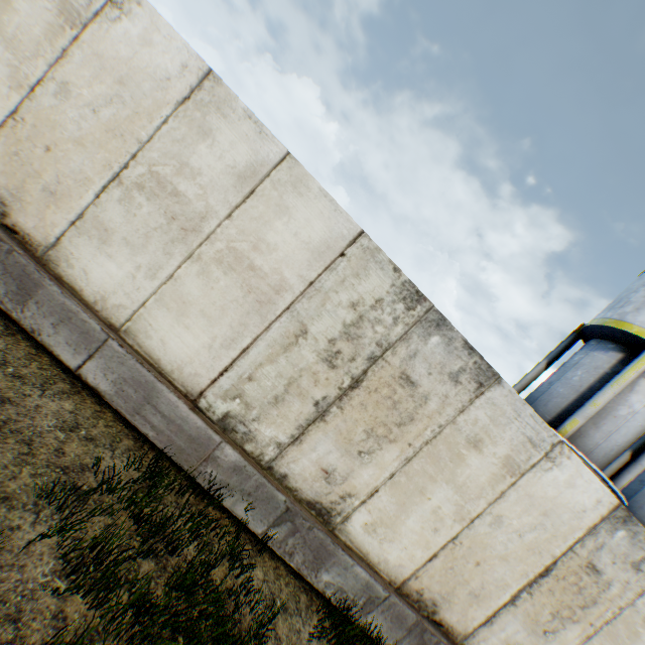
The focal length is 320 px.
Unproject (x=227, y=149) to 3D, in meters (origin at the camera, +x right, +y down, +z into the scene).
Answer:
(-1.08, -1.96, 3.65)

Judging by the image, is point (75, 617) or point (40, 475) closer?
point (75, 617)

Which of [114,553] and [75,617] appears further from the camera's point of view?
[114,553]

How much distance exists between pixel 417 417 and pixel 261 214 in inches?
123

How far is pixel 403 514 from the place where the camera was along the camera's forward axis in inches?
166

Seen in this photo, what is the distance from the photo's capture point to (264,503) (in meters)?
4.11

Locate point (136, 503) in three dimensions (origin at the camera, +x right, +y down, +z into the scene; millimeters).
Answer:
(-1886, 1835, 3271)

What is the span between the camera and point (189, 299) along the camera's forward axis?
12.6ft

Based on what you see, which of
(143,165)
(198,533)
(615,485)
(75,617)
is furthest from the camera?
(615,485)

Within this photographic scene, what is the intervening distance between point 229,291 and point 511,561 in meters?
5.13

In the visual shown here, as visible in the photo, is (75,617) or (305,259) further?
(305,259)

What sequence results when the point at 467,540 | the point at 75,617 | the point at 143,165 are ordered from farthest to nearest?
the point at 467,540 > the point at 143,165 > the point at 75,617

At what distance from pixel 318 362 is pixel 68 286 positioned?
3089mm

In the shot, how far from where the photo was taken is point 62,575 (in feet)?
8.16

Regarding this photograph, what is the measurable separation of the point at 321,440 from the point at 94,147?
14.2 ft

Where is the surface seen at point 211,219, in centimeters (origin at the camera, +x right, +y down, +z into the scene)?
(-129, -120, 374)

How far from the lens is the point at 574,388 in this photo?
1149cm

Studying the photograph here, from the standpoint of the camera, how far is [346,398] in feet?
13.2

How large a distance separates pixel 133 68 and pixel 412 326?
4271 millimetres

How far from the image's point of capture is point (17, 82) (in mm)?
3529

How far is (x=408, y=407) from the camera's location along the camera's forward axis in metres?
4.05

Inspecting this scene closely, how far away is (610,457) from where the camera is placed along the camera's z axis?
35.9 feet

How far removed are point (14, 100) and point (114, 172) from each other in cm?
128
